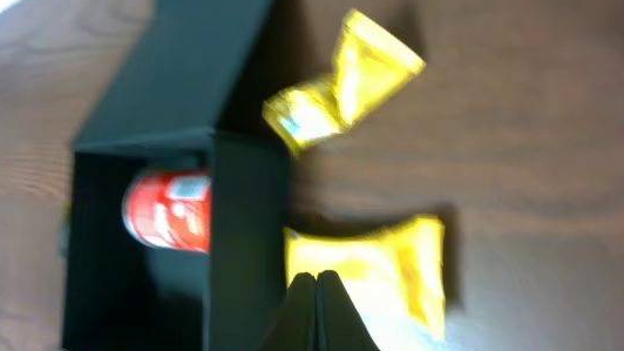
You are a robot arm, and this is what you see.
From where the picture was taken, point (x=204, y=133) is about 24.6 centimeters away.
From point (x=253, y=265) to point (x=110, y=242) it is 19.2 centimeters.
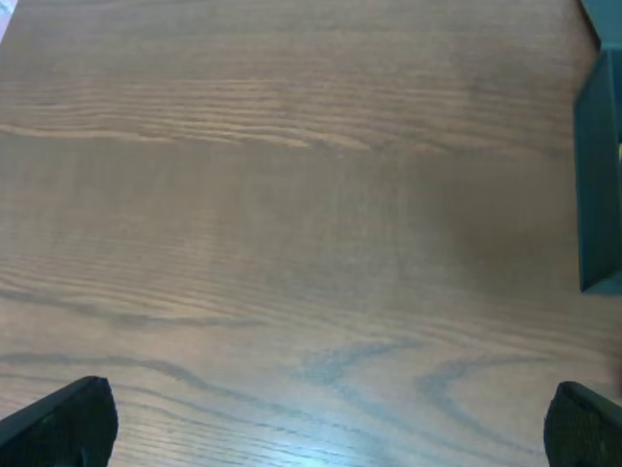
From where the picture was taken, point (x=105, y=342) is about 46.2 centimeters away.
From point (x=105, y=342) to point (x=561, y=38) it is 53.8 centimeters.
